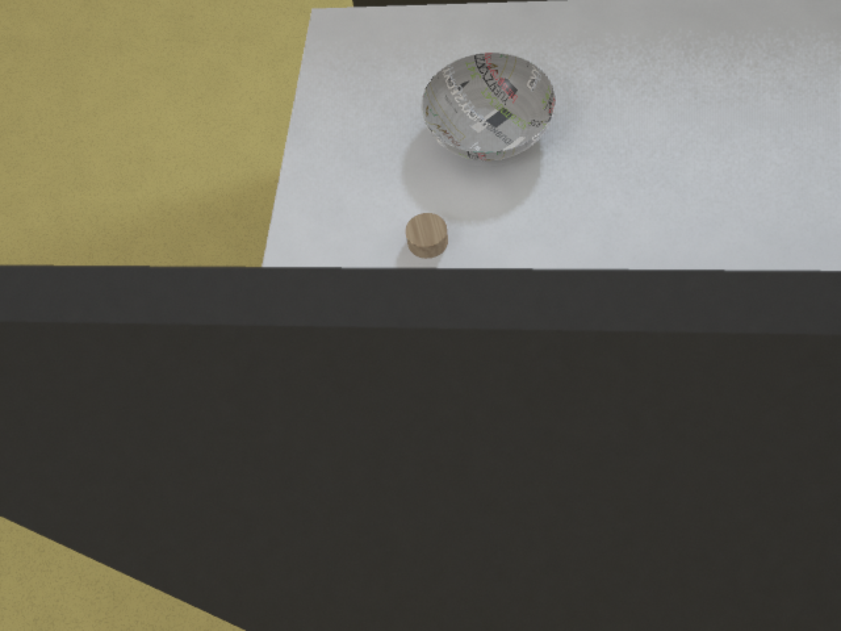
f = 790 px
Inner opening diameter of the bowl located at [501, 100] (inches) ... 6
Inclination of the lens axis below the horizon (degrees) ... 61
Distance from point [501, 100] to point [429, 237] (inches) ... 9
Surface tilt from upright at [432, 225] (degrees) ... 90
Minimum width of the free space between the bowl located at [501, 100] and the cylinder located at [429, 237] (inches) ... 3
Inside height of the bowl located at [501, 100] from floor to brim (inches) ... 2
